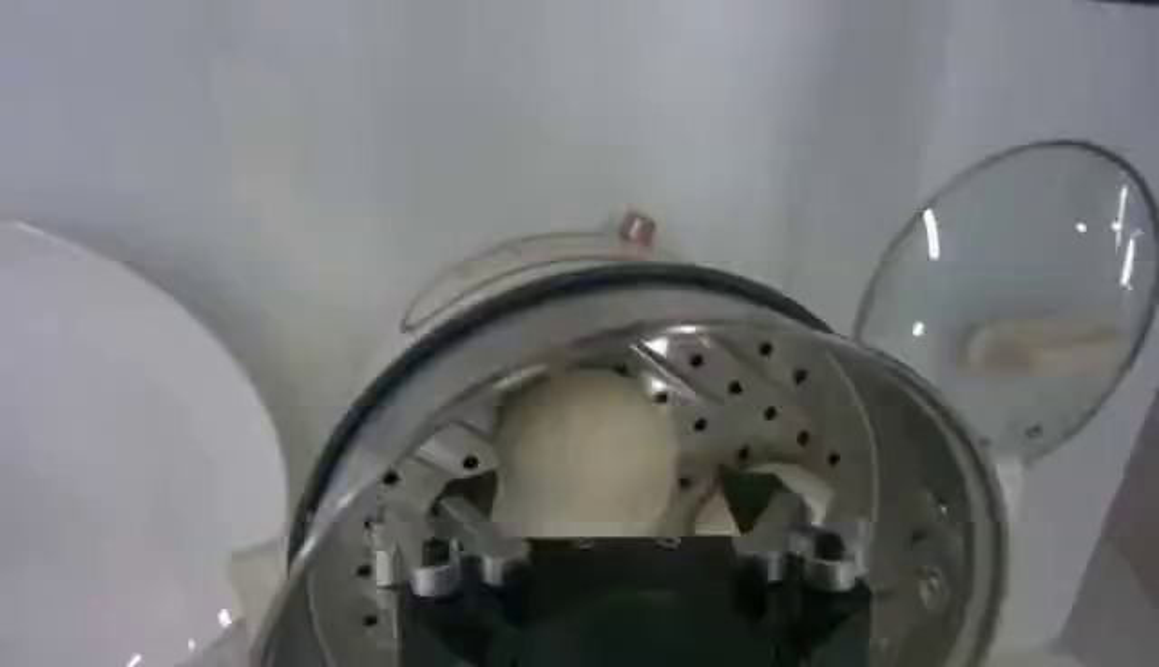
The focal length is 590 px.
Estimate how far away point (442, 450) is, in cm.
24.7
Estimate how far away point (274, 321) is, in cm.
35.4
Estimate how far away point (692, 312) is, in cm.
18.4
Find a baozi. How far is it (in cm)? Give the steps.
Position in the image: (584, 444)
Edge pixels: (497, 454), (680, 454)
Size in the image = 680 - 497 = 183 px
Actual size ~ 7.4 cm
Distance from the camera = focal length * actual size / size in the image = 590 * 7.4 / 183 = 23.9 cm
